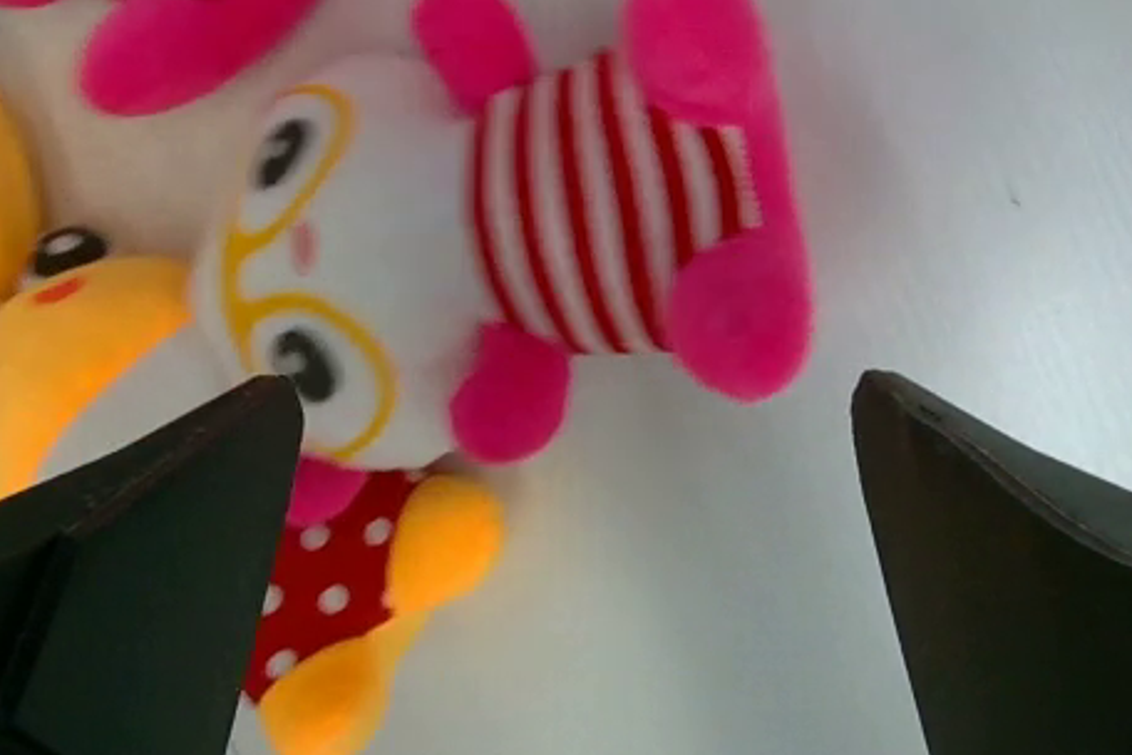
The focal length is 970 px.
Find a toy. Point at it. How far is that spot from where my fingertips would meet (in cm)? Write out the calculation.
Where the fingertips would meet: at (572, 400), depth ≈ 14.9 cm
Toy: at (462, 224), depth ≈ 25.5 cm
Forward = object depth - fingertip depth = 25.5 - 14.9 = 10.6 cm
Right of the fingertips ≈ -2.8 cm
Down from the fingertips ≈ -3.2 cm
Straight-line distance = sqrt(forward^2 + right^2 + down^2) = sqrt(10.6^2 + (-2.8)^2 + (-3.2)^2) = 11.4 cm
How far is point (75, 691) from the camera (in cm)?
8.5
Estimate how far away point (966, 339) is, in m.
0.278
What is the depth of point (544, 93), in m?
0.255
